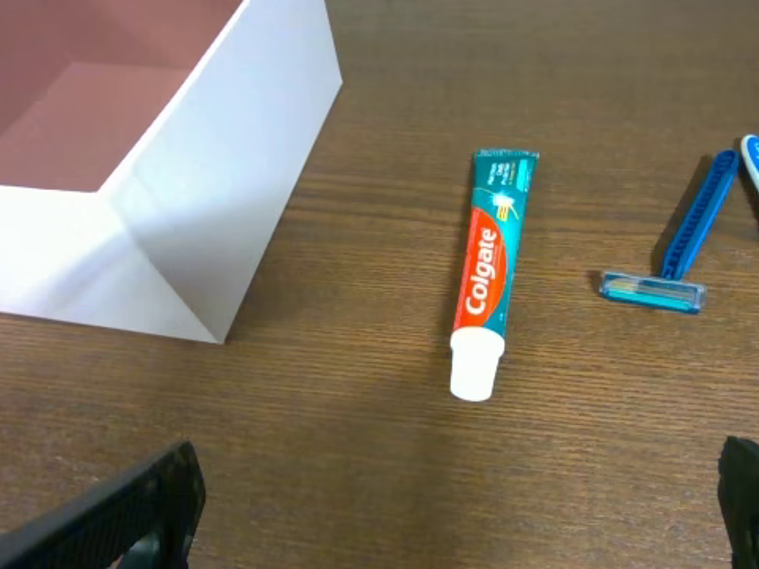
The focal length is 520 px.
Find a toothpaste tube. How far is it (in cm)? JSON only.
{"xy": [503, 166], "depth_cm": 25.9}
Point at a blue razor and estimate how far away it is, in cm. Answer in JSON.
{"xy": [661, 291], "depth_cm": 22.0}
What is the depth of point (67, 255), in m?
0.178
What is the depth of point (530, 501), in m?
0.182
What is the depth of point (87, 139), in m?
0.305
